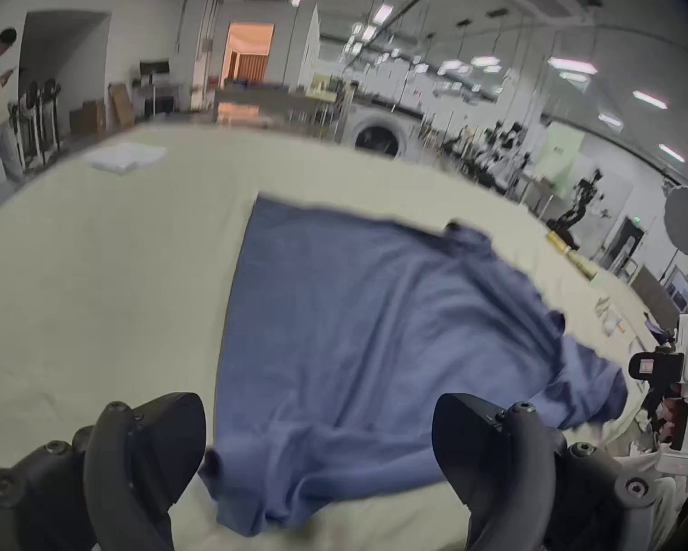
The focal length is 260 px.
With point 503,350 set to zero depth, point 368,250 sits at 8.4 centimetres.
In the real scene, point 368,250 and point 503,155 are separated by 534.7 centimetres, point to point.
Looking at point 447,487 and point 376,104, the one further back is point 376,104.
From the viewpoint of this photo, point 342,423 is 18.8 centimetres away.
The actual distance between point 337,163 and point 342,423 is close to 70.3 centimetres.
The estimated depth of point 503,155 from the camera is 408.1 centimetres.
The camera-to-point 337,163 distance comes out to 72.4 centimetres.
